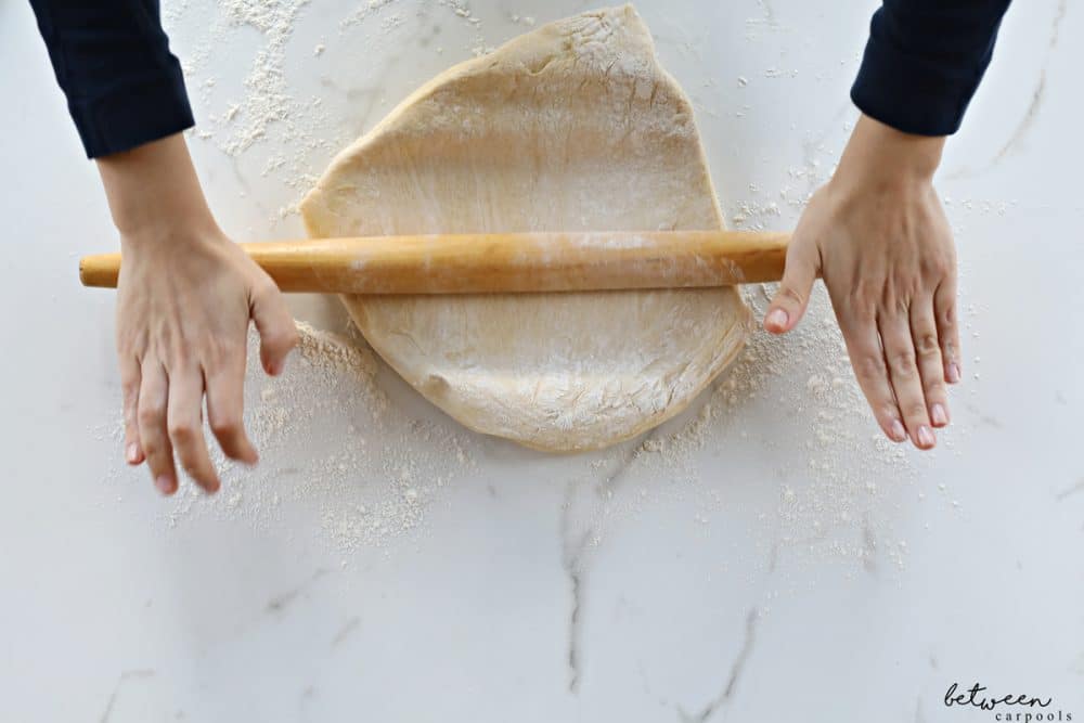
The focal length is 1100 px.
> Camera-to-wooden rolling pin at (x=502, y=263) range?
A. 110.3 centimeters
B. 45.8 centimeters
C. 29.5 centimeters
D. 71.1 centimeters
D.
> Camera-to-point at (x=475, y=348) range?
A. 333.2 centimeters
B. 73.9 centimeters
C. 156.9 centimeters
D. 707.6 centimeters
B.
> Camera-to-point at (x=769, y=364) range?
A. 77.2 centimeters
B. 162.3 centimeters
A.
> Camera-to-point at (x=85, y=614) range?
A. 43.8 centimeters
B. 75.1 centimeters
B.
